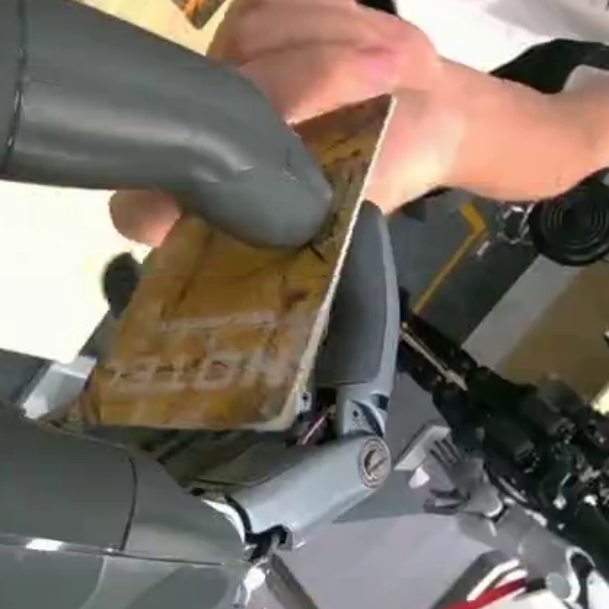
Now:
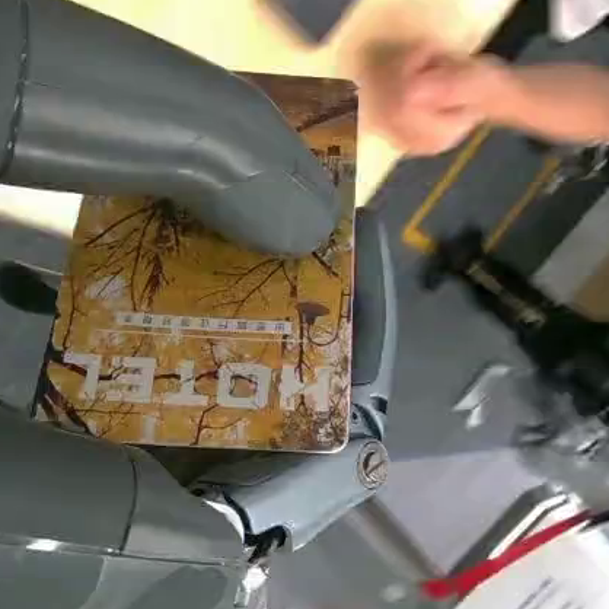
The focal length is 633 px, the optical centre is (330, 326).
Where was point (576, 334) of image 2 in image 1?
[491, 397]
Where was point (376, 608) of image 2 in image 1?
out of view
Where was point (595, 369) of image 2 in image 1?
[510, 433]
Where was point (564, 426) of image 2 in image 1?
[475, 491]
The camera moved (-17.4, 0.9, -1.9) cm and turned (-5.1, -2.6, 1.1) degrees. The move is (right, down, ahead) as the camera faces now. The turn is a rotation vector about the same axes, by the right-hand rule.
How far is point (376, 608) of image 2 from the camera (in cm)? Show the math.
Match in image 1: out of view, so can't triangulate
Depth ≈ 121.1 cm
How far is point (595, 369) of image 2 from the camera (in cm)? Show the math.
Match in image 1: (510, 433)
Lens distortion: small
Without the rotation = (510, 433) rotated by (5.1, 2.6, -1.1) degrees = (541, 373)
Disparity in x = 541 - 595 = -54 px
Pixels from centre = 541 - 330 = 211 px
Depth = (focal length * move right - pixels from centre * move ahead) / disparity = (633 * (-17.4) - 211 * (-1.9)) / (-54) = (-11014.2 - (-400.9)) / (-54) = -10613.3 / (-54) = 196.5 cm
